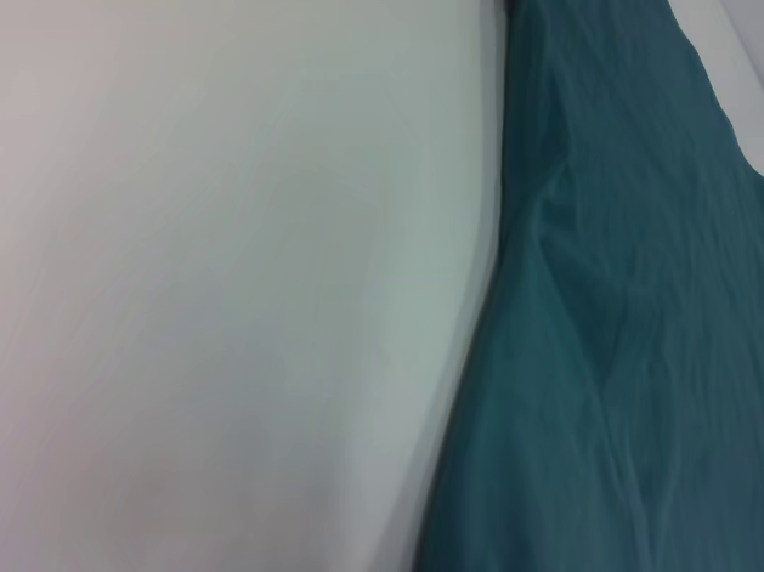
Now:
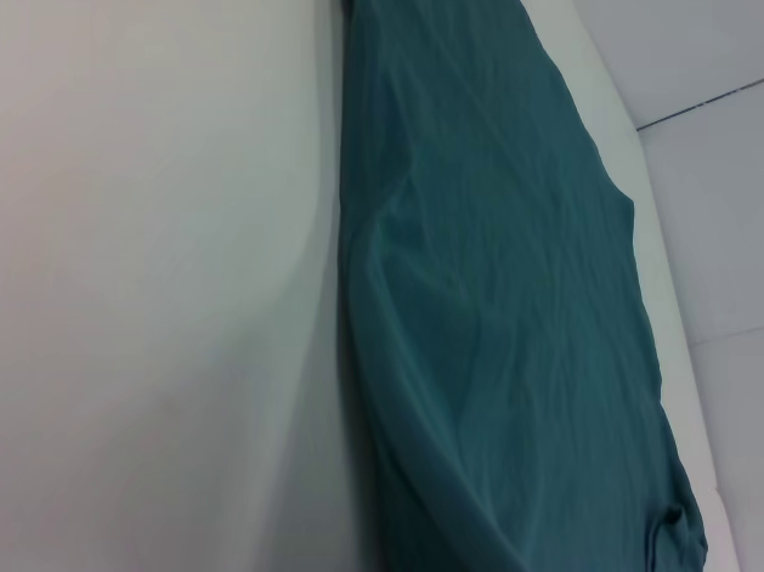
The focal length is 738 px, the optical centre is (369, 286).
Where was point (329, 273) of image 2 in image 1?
[495, 250]
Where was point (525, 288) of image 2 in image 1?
[662, 266]
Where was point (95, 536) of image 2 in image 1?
[343, 450]
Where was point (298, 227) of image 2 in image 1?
[470, 209]
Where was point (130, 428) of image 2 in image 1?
[361, 370]
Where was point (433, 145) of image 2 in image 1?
[578, 130]
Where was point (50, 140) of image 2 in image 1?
[299, 141]
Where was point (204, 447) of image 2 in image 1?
[410, 390]
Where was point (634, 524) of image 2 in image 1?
[763, 497]
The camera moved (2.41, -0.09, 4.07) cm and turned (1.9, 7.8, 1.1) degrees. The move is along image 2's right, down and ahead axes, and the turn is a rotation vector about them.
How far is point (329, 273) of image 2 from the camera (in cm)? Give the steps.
Match in image 1: (495, 250)
Lens distortion: small
With the camera's turn undone = (495, 250) rotated by (-1.9, -7.8, -1.1) degrees = (393, 273)
Parallax in x = 393 - 329 = 64 px
Pixels from centre = 393 - 369 = 24 px
Depth = (focal length * move right - pixels from centre * move ahead) / parallax = (738 * 2.41 - 24 * 4.07) / 64 = (1778.58 - 97.68) / 64 = 1680.9 / 64 = 26.3 cm
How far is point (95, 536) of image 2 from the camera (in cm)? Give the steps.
Match in image 1: (343, 450)
Lens distortion: small
With the camera's turn undone = (343, 450) rotated by (-1.9, -7.8, -1.1) degrees = (244, 480)
Parallax in x = 244 - 95 = 149 px
Pixels from centre = 244 - 369 = -125 px
Depth = (focal length * move right - pixels from centre * move ahead) / parallax = (738 * 2.41 - (-125) * 4.07) / 149 = (1778.58 - (-508.75)) / 149 = 2287.33 / 149 = 15.4 cm
